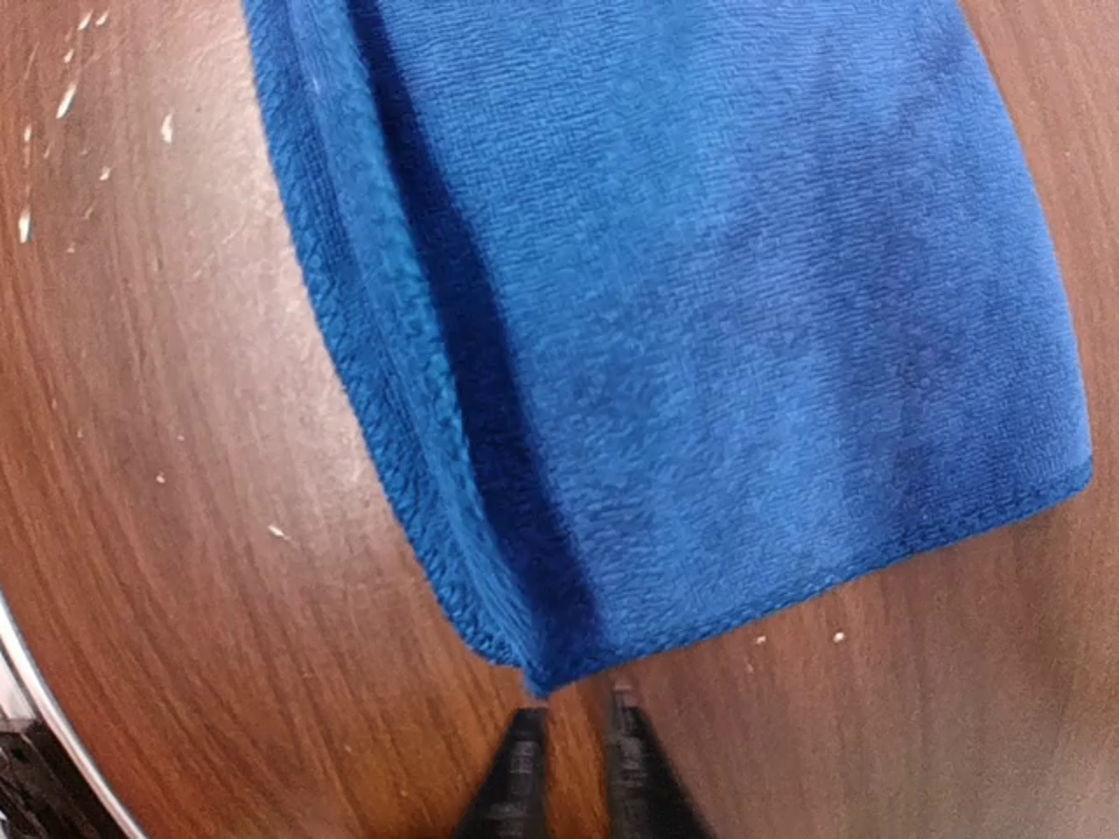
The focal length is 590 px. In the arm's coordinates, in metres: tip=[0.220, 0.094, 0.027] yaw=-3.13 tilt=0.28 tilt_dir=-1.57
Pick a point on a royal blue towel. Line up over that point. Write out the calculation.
Royal blue towel: at (686, 289)
Spot straight below the gripper: (577, 679)
Gap right in the picture: about 0.021 m
Gap up in the picture: about 0.075 m
Picture right, in the arm's axes = (cos(yaw), sin(yaw)) = (cos(-3.13), sin(-3.13)) = (-1.000, -0.012)
Picture up, in the arm's axes = (-sin(yaw), cos(yaw)) = (0.012, -1.000)
Move = gap right * picture right + gap up * picture up = 0.021 * (-1.000, -0.012) + 0.075 * (0.012, -1.000) = (-0.020, -0.075) m
Target = tip + move = (0.220, 0.094) + (-0.020, -0.075) = (0.200, 0.019) m
Distance to move = sqrt((-0.020)^2 + (-0.075)^2) = 0.078 m
Lined up already (within 0.02 m)? 0.078 >= 0.02, so no
